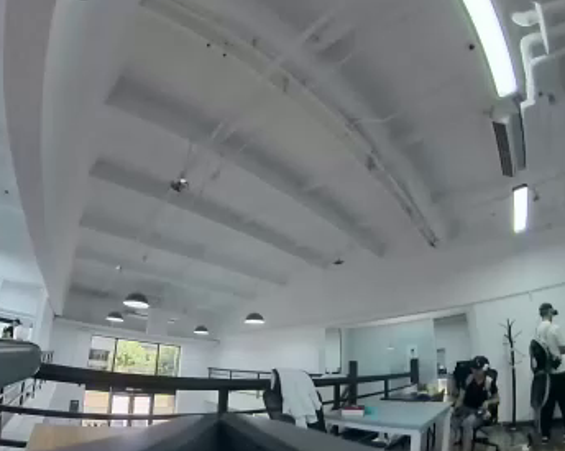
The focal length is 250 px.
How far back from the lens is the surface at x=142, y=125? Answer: Roughly 259.8 centimetres.
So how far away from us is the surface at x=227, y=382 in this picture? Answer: Roughly 132.2 centimetres.
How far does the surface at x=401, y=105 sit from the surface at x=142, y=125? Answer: Roughly 271.1 centimetres.
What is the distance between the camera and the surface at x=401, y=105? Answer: Roughly 245.3 centimetres.
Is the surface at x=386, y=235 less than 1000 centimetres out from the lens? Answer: Yep.
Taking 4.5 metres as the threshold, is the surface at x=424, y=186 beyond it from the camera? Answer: Nope.
